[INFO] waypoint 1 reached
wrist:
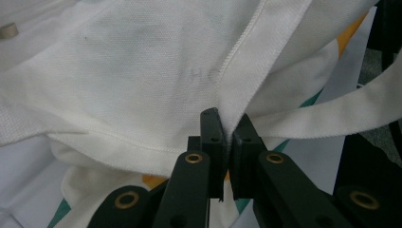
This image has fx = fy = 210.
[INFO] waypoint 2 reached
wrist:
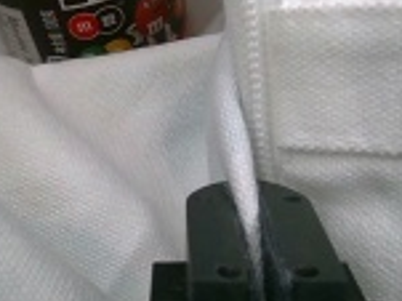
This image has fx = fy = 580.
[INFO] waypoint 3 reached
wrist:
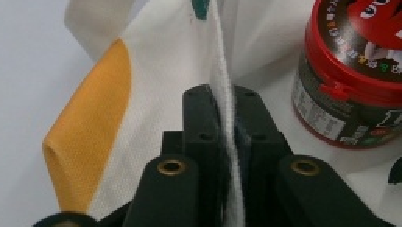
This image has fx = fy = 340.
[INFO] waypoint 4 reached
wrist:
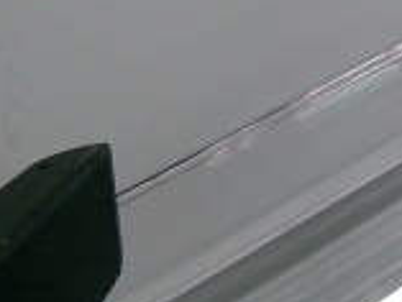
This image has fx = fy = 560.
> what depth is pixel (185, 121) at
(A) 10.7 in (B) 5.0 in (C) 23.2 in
(A)
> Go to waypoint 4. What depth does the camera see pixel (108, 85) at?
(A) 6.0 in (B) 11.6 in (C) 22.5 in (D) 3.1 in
(B)
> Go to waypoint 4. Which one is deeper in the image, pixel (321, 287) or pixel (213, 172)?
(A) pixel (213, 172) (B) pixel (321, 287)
(A)
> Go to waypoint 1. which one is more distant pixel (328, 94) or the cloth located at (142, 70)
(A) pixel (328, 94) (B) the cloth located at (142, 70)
(A)
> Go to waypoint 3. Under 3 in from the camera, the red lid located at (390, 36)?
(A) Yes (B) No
(B)
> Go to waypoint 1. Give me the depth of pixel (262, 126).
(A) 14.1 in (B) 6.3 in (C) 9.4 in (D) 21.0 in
(B)
